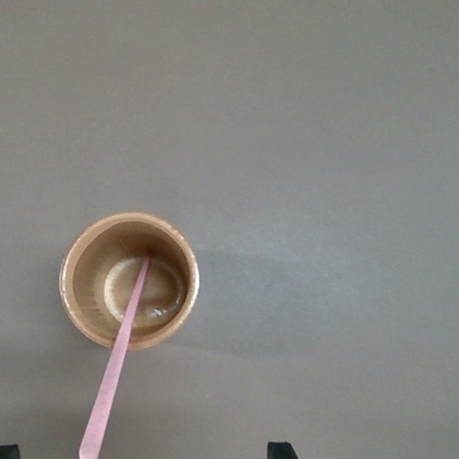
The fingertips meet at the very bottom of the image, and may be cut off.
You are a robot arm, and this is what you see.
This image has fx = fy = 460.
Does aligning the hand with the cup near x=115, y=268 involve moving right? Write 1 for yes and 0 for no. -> 0
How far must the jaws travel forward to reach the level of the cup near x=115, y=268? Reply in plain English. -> Looking down the gripper's axis, the fingertips are behind the cup near x=115, y=268 by 0.227 metres.
